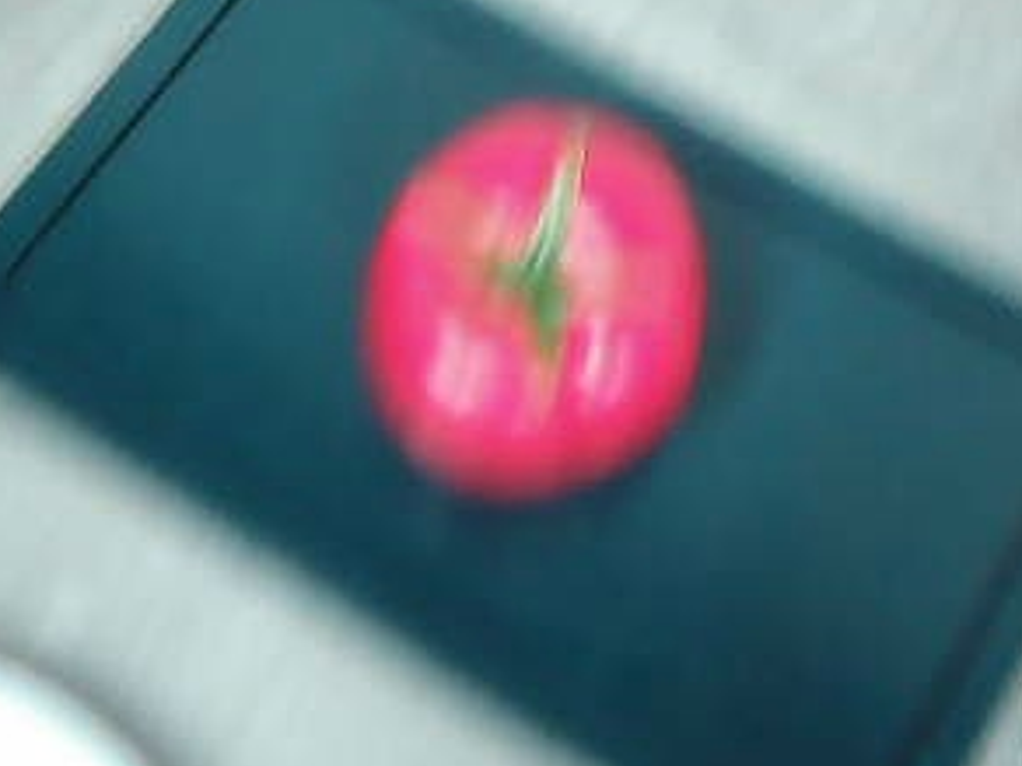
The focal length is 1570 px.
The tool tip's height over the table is 25 centimetres.
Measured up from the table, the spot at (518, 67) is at 0 centimetres.
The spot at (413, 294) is 6 centimetres above the table.
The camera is 38 centimetres above the table.
